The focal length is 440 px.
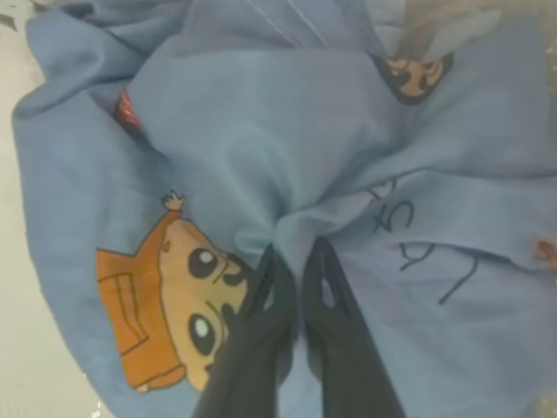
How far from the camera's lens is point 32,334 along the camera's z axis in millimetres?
185

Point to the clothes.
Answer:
(313, 120)

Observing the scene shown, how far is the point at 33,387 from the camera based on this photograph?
0.627 ft

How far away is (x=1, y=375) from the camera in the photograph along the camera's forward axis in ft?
0.621

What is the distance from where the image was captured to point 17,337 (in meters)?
0.185
